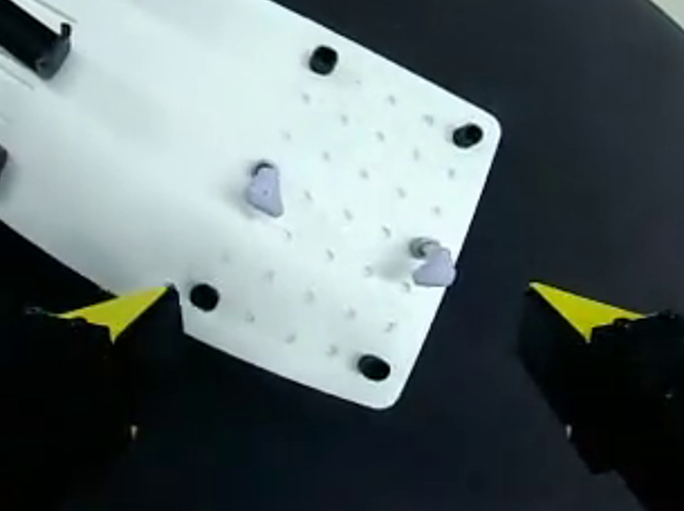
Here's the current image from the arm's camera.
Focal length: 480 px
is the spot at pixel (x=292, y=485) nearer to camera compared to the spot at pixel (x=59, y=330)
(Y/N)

N

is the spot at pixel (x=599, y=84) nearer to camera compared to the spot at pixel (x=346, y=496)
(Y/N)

N

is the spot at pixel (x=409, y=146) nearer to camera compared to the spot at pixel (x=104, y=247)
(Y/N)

N

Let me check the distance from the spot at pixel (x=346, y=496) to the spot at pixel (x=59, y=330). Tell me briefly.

Around 7.3 inches, point to point.

